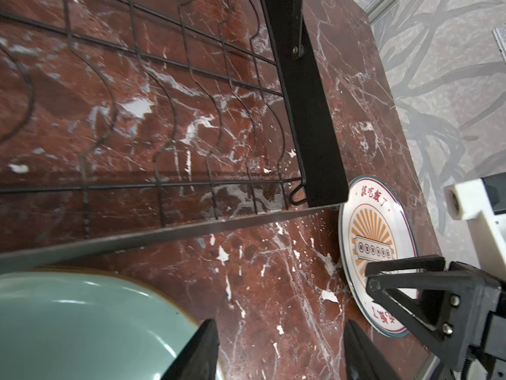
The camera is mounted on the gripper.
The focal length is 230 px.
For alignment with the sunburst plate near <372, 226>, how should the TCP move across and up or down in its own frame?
13 cm to the right, 10 cm down.
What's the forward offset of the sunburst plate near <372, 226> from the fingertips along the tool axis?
Around 23 cm.
